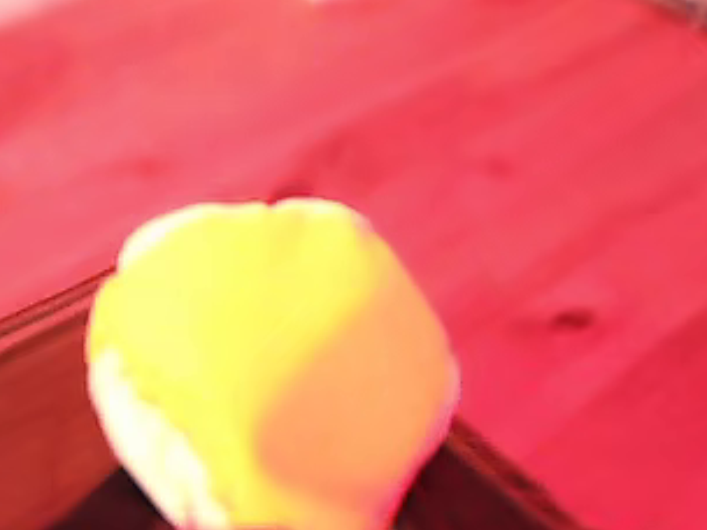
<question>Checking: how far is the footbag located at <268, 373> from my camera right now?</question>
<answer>Estimated at 9.2 centimetres.</answer>
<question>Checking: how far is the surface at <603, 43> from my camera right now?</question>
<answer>Estimated at 63.0 centimetres.</answer>
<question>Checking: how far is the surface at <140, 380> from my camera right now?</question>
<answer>Estimated at 9.3 centimetres.</answer>
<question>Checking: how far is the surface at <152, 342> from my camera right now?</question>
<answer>Estimated at 9.4 centimetres.</answer>
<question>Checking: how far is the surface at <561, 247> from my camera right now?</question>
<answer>Estimated at 50.5 centimetres.</answer>
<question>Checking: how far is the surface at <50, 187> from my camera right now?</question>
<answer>Estimated at 48.8 centimetres.</answer>
